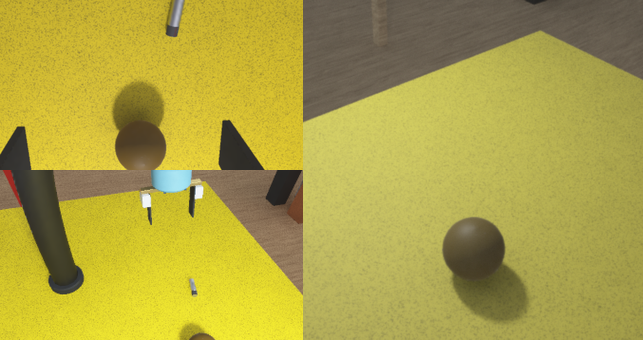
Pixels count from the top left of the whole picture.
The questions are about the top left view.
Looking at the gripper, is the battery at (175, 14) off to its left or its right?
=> right
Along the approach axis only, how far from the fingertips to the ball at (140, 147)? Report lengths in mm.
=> 193 mm
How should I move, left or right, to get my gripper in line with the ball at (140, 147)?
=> right
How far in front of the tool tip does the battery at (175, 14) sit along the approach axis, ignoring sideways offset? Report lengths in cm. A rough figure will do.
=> 23 cm
